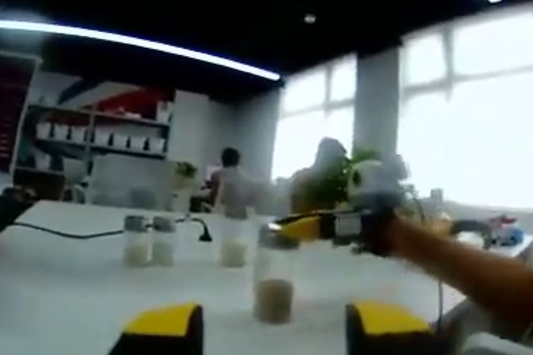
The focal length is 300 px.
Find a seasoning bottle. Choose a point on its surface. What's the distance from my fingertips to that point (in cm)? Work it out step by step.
Where the fingertips would meet: at (270, 289), depth ≈ 12.4 cm
Seasoning bottle: at (276, 256), depth ≈ 36.0 cm
Forward = object depth - fingertip depth = 36.0 - 12.4 = 23.6 cm
Right of the fingertips ≈ 0.3 cm
Down from the fingertips ≈ 5.1 cm
Straight-line distance = √(forward² + right² + down²) = √(23.6² + 0.3² + 5.1²) = 24.1 cm
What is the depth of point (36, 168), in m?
3.828
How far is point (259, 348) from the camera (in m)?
0.285
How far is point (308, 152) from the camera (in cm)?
415.2
